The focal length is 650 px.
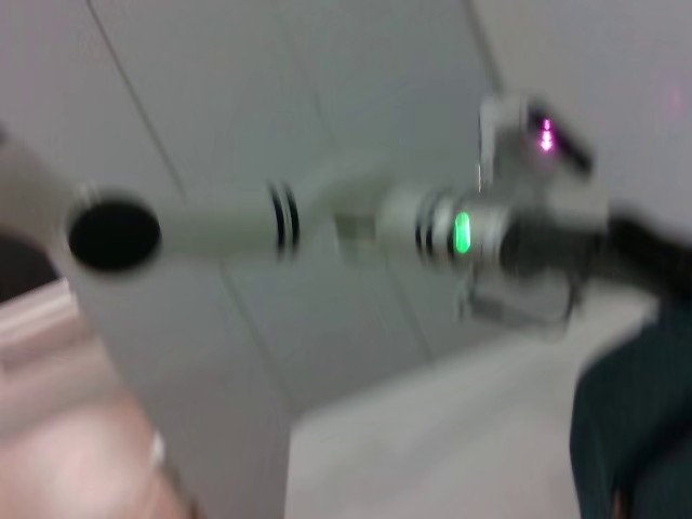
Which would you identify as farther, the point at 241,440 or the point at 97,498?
the point at 97,498

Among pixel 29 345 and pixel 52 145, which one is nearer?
pixel 52 145

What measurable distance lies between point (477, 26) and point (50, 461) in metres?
2.915

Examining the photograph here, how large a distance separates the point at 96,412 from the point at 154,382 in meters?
2.421

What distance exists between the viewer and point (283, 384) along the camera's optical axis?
149.9 cm

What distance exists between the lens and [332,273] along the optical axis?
1.424 meters

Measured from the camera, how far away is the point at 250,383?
151.3 centimetres

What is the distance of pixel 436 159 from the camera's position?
1367 mm

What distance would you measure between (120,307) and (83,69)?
1.672ft

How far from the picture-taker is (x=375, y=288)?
143.1 cm

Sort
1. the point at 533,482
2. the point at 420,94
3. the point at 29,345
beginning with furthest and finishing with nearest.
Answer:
the point at 29,345 > the point at 420,94 > the point at 533,482

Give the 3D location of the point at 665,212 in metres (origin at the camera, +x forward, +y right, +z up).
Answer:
(0.878, 0.415, 0.066)

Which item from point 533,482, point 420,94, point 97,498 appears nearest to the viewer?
point 533,482

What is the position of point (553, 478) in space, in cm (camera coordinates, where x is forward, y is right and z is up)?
(56.5, 17.1, -18.5)

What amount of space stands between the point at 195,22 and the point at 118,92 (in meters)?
0.212

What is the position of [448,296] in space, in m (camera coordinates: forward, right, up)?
(1.416, 0.205, -0.075)

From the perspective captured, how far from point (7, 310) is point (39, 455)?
3.484ft

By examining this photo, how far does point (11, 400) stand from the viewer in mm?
3838

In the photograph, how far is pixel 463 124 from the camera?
4.452 ft

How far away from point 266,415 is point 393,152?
676 mm

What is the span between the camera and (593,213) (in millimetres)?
1112

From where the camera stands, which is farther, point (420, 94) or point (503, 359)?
point (420, 94)

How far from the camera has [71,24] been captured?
1333 mm
